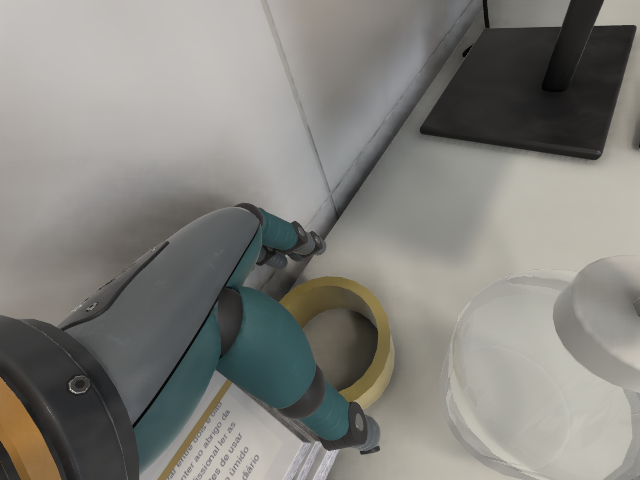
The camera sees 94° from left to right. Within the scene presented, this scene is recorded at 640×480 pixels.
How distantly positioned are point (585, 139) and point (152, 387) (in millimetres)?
388

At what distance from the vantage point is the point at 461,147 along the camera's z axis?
34.0 cm

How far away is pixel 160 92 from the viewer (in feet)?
0.502

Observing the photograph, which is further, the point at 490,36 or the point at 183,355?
the point at 490,36

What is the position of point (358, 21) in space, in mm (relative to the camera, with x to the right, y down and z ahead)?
(34, -193, 266)

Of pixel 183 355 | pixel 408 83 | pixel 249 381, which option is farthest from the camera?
pixel 408 83

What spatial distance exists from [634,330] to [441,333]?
174mm

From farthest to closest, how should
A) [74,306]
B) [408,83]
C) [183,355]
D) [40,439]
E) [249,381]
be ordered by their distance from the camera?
[408,83]
[74,306]
[249,381]
[183,355]
[40,439]

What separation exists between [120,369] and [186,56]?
0.158 metres

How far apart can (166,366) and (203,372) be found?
0.012 m

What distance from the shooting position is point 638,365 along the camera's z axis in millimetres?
67

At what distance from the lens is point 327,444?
131mm

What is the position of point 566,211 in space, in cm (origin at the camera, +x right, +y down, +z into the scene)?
(21.7, -2.5, 26.5)

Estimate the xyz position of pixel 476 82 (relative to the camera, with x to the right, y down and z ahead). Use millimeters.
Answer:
(198, -199, 379)

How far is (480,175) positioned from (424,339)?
184 millimetres

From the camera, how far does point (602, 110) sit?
30.2 cm

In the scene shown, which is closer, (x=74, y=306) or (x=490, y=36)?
(x=74, y=306)

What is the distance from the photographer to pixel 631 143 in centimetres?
28.6

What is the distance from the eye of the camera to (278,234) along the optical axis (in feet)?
0.521

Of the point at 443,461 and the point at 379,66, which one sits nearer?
the point at 443,461

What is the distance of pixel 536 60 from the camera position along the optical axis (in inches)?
14.70

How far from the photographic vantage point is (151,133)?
0.512 ft

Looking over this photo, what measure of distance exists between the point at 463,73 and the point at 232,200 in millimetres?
365
